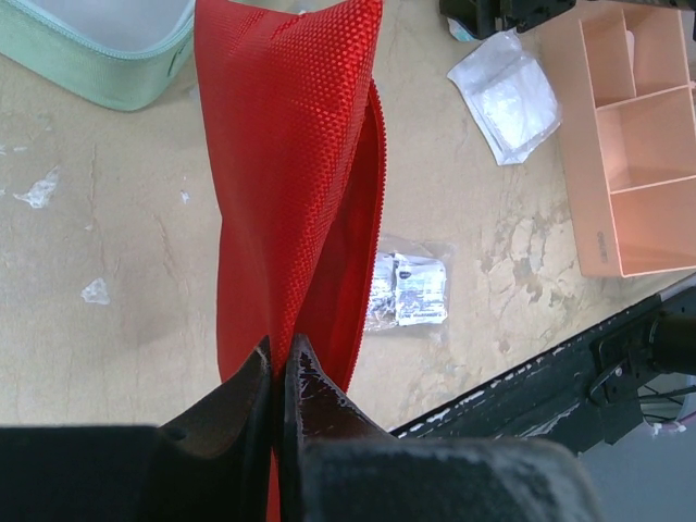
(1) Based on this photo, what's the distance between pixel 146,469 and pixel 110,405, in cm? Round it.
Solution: 30 centimetres.
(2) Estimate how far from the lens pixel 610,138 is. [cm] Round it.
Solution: 48 centimetres.
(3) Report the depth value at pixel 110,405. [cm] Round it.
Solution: 29 centimetres.
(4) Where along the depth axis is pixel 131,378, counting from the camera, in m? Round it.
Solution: 0.30 metres.
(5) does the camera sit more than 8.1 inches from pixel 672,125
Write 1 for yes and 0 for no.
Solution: 1
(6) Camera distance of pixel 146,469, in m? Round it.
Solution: 0.03 metres.
